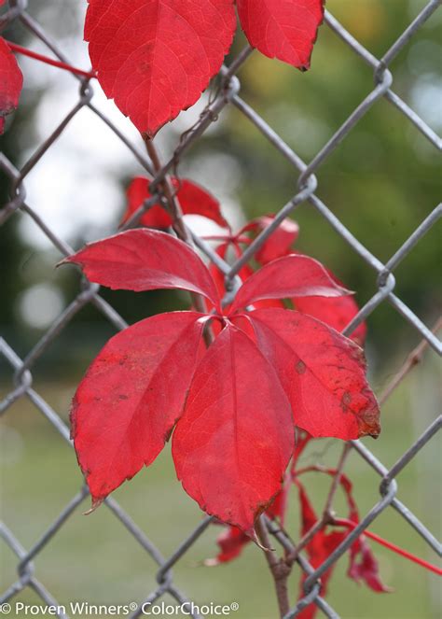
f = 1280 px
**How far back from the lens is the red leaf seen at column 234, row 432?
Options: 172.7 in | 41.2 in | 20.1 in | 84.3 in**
20.1 in

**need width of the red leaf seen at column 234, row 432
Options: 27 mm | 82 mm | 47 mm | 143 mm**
47 mm

